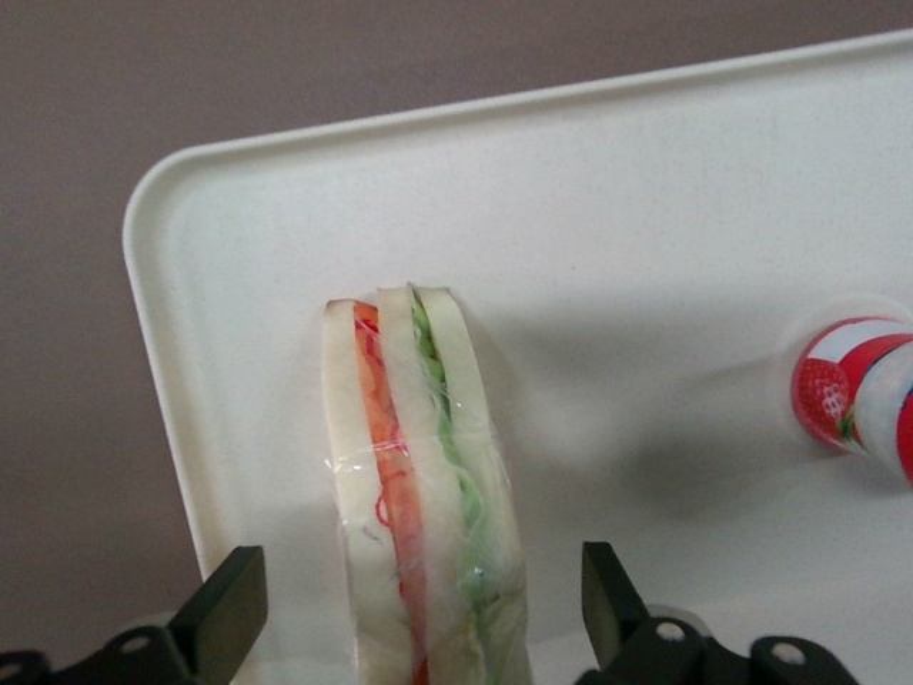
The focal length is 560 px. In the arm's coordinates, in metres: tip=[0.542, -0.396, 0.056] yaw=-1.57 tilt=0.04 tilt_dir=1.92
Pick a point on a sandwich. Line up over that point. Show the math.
Sandwich: pixel (417, 500)
Spot straight below the gripper: (419, 528)
Offset right in the picture ≈ 0.001 m
Offset up in the picture ≈ 0.015 m
Picture right, in the arm's axes = (cos(yaw), sin(yaw)) = (cos(-1.57), sin(-1.57)) = (0.001, -1.000)
Picture up, in the arm's axes = (-sin(yaw), cos(yaw)) = (1.000, 0.001)
Move = offset right × picture right + offset up × picture up = 0.001 × (0.001, -1.000) + 0.015 × (1.000, 0.001) = (0.015, -0.001) m
Goal = tip + move = (0.542, -0.396) + (0.015, -0.001) = (0.557, -0.397) m
Distance to move = √(0.015² + (-0.001)²) = 0.015 m
Lined up before the move (within 0.02 m)? 0.015 < 0.02, so yes
